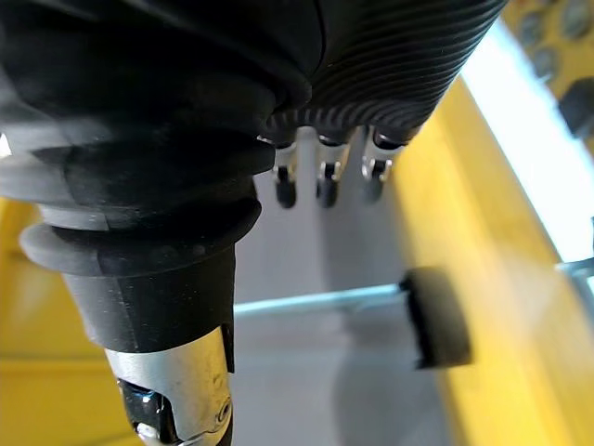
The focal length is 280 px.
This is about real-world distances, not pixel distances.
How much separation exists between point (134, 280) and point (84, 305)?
1.8 centimetres

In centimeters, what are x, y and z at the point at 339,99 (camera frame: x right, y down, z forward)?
(1.6, -4.4, 9.1)

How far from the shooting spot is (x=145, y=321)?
7.3 cm

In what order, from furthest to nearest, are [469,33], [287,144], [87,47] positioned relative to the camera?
[287,144] > [469,33] > [87,47]

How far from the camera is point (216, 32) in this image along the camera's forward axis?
47 millimetres

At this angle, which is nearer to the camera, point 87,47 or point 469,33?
point 87,47

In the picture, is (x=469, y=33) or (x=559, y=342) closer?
(x=469, y=33)

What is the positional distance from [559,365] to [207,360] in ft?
1.00

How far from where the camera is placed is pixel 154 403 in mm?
82

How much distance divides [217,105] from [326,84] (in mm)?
42

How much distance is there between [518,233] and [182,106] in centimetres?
33.9

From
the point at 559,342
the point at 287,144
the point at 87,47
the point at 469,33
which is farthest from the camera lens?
the point at 559,342

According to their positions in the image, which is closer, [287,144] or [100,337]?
[100,337]

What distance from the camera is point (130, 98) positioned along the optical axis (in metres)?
0.05

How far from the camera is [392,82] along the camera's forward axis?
8.3 centimetres

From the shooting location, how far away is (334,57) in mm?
71

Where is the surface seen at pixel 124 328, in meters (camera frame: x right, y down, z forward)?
(-0.043, 0.025, 0.074)

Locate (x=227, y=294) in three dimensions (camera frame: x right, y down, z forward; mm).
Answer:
(-19, 18, 85)

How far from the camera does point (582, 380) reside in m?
0.23

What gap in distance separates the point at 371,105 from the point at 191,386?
0.349 feet

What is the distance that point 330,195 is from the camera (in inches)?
7.77

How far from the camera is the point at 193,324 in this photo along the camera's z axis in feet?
0.26
